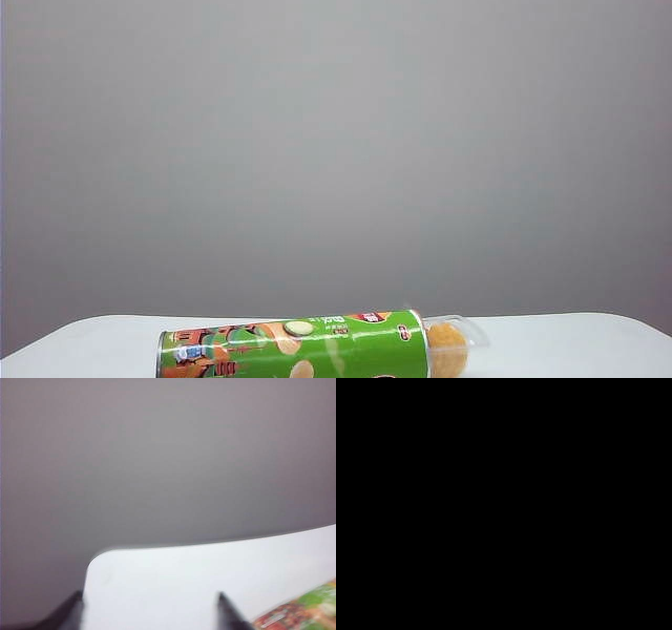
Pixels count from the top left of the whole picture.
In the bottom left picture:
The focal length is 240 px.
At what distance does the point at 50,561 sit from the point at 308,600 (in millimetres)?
894

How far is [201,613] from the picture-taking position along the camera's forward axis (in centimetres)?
36.5

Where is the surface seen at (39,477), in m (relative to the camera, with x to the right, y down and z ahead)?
(-0.422, -0.086, 0.761)

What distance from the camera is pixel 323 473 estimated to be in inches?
35.67

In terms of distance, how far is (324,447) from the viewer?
2.810ft

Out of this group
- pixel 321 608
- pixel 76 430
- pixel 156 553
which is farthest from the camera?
pixel 76 430

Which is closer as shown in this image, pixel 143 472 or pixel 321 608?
pixel 321 608

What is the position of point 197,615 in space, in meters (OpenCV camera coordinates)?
(0.038, 0.167, 0.363)

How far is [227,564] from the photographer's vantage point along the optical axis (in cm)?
46.6

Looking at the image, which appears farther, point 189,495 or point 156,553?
point 189,495

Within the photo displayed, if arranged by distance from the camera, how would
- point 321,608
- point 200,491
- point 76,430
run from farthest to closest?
point 200,491 > point 76,430 > point 321,608

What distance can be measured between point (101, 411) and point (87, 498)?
0.288m

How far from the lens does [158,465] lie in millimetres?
793

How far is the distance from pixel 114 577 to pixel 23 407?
56.9 centimetres

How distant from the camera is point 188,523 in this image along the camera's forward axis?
0.920 metres

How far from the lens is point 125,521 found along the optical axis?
87.6cm

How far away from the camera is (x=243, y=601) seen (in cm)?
38.3

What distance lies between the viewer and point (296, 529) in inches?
40.43

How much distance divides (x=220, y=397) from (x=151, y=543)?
57.6cm

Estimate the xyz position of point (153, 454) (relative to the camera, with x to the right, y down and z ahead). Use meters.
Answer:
(-0.060, -0.162, 0.776)

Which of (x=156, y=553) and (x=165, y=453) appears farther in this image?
(x=165, y=453)

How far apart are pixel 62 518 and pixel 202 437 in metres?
0.555

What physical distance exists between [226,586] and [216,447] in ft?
1.666
